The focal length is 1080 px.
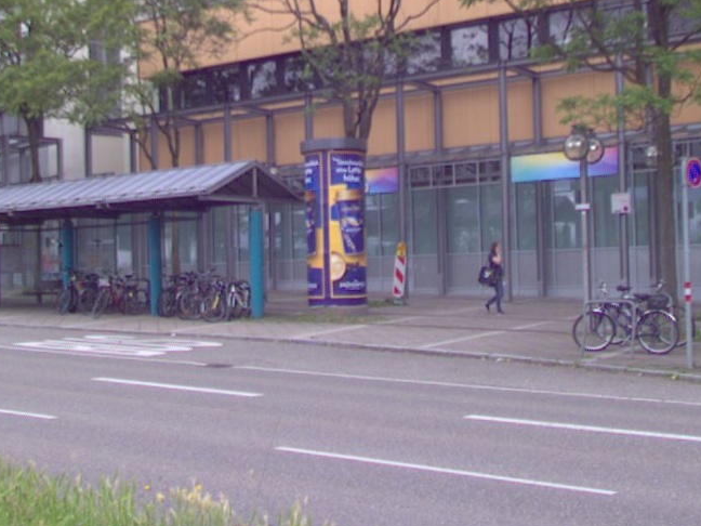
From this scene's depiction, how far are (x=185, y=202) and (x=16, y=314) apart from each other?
5.99m

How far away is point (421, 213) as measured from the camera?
34163mm

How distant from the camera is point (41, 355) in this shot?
2002cm

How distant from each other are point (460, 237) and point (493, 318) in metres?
8.09

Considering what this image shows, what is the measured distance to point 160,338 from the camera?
23304mm

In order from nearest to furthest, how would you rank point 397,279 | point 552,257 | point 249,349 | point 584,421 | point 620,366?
point 584,421 < point 620,366 < point 249,349 < point 397,279 < point 552,257

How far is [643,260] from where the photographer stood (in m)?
30.1

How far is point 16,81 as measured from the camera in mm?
30983

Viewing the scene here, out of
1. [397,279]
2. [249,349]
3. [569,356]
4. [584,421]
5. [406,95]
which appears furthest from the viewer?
[406,95]

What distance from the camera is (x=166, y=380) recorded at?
15463 mm

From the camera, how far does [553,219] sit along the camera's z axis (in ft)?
104

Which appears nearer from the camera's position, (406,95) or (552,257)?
(552,257)

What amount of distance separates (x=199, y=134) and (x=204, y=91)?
1.74 m

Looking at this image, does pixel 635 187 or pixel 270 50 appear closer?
pixel 635 187

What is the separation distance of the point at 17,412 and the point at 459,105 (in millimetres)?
23884

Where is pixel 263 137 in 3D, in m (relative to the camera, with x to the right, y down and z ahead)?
(-3.04, -4.25, 37.62)

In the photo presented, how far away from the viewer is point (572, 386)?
14910 millimetres

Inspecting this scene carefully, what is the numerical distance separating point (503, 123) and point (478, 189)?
3650 millimetres

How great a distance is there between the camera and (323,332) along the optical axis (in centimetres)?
2280

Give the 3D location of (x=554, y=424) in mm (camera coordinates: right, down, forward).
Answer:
(2048, 1577, 10921)

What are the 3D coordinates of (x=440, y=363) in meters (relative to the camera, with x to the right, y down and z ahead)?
(1.49, 1.61, 17.94)

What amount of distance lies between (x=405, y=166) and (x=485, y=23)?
5255 mm

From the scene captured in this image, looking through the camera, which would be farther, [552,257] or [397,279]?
[552,257]
